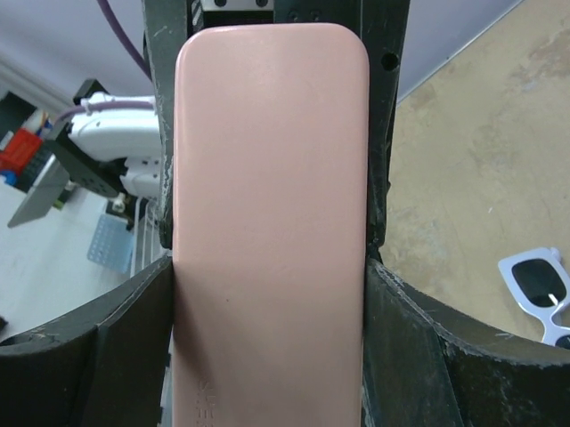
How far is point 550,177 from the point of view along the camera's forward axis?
1.324 ft

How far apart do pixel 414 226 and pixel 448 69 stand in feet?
0.901

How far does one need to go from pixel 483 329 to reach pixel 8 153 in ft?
10.908

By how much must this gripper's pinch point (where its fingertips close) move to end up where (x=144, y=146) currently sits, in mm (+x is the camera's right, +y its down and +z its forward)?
(-139, -98, 250)

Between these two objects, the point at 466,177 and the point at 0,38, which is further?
the point at 0,38

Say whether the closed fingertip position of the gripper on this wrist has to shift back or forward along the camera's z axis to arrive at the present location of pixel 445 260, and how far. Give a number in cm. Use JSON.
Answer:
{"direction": "forward", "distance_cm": 29.9}

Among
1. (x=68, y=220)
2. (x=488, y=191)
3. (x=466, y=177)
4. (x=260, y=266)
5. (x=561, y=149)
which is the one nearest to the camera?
(x=260, y=266)

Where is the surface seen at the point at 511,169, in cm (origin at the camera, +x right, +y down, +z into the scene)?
(25.5, -5.0, 44.1)

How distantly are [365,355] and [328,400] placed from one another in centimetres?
1.9

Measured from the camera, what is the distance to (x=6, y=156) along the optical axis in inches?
105.04

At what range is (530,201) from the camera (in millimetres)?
407

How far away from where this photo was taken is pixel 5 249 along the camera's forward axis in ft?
7.472

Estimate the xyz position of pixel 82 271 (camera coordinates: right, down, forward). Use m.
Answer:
(-1.335, 0.384, 2.487)

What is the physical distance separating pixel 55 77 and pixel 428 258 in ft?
2.161

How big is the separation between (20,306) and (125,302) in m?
2.567

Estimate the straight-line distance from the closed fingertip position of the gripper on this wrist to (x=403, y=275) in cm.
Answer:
36.9

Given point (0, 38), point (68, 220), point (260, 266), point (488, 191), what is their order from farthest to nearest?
point (68, 220), point (0, 38), point (488, 191), point (260, 266)

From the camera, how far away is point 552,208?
38.7cm

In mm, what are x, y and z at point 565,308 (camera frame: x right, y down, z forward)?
(231, 78, 320)

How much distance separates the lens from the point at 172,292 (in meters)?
0.123

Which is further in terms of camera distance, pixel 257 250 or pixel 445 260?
pixel 445 260

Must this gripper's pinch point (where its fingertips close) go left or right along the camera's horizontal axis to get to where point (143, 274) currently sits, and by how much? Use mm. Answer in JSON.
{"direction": "left", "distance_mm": 37}

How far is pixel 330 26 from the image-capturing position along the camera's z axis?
0.408 ft

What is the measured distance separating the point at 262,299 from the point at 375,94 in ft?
0.321

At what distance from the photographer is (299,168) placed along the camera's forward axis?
0.122 meters

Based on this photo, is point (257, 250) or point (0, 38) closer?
point (257, 250)

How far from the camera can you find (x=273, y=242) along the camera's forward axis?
122 mm
